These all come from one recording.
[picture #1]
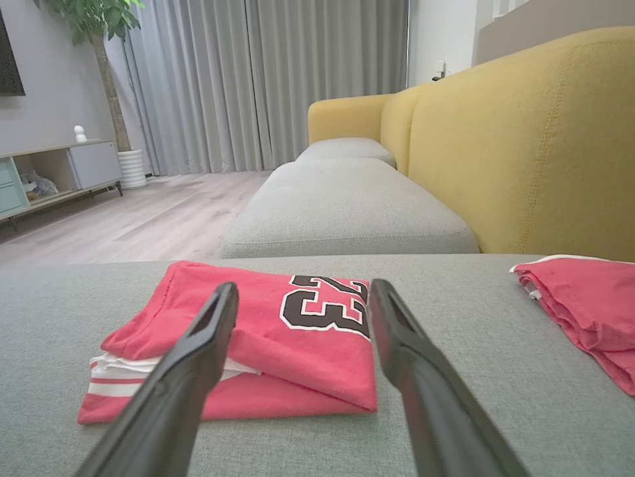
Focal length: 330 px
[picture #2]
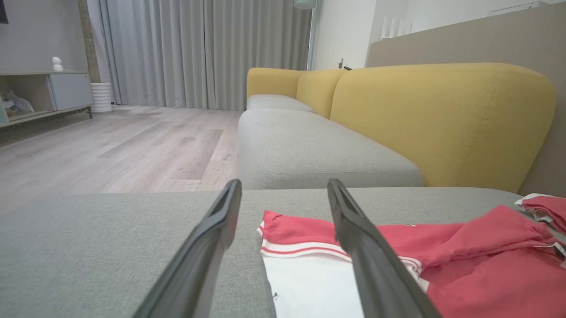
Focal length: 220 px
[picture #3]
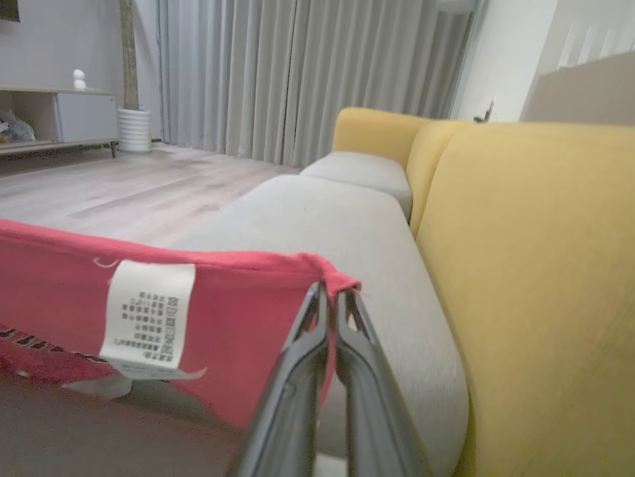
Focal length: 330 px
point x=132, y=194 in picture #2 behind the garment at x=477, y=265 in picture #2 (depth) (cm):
13.9
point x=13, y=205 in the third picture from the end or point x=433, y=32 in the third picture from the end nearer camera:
point x=13, y=205 in the third picture from the end
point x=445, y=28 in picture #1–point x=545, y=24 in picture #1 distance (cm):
116.9
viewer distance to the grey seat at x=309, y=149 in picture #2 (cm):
67.9
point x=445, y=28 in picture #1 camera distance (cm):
205.3
